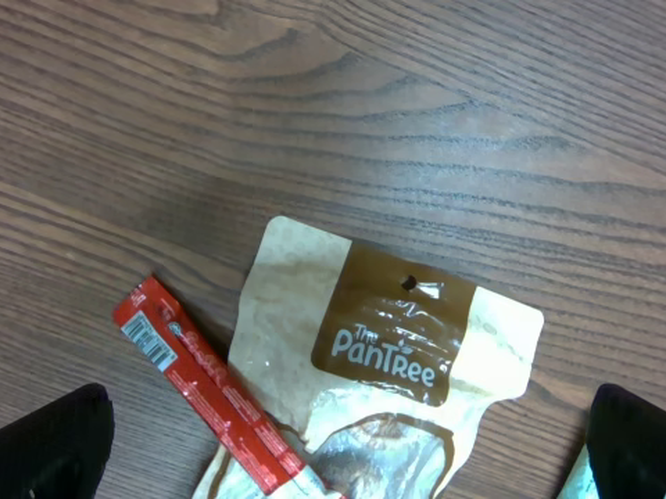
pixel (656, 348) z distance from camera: 0.24 m
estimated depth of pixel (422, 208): 0.23 m
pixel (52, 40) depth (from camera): 0.22 m
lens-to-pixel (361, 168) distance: 0.23 m
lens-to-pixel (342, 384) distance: 0.22 m
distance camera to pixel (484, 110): 0.22 m
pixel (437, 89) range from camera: 0.22 m
